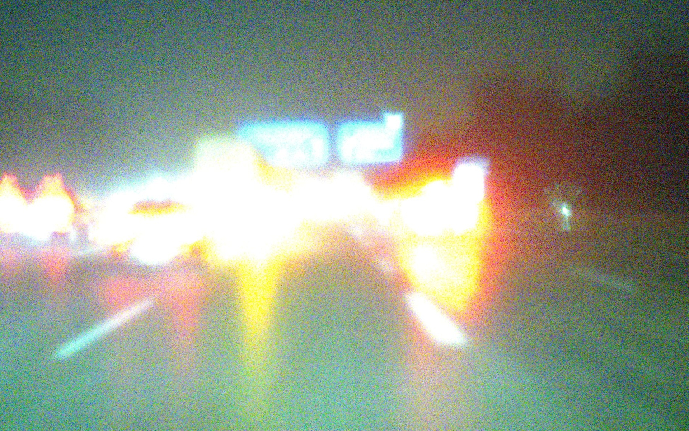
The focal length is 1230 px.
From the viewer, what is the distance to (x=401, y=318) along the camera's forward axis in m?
15.1

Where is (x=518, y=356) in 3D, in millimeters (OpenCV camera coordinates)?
(1664, 1363, 11605)

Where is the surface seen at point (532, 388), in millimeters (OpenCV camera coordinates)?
(1523, 1404, 9828)

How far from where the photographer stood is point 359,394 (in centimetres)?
950

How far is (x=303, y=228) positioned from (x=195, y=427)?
103 feet

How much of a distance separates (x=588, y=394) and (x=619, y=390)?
240 millimetres

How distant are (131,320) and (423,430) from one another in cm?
718

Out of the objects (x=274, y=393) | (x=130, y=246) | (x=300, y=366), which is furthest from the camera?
(x=130, y=246)

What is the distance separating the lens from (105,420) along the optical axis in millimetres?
8235

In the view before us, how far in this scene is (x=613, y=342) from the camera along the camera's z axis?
12.6m

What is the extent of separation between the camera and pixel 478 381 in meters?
10.1

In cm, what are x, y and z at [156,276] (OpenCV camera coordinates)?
(-318, 110, 2100)

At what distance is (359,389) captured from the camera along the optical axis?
9703mm

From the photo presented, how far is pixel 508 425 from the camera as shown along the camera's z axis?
27.0 ft

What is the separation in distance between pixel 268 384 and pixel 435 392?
1.38 m

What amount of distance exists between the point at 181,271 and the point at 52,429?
13.5 m

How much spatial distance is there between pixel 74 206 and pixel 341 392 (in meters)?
24.7

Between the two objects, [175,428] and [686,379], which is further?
[686,379]

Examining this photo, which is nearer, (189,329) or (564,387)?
(564,387)

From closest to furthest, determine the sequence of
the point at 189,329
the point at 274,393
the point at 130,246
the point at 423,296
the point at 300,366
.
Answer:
the point at 274,393 < the point at 300,366 < the point at 189,329 < the point at 423,296 < the point at 130,246

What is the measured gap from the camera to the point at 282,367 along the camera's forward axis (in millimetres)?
10893

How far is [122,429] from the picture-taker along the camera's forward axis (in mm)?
7946

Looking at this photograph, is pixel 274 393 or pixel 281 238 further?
pixel 281 238
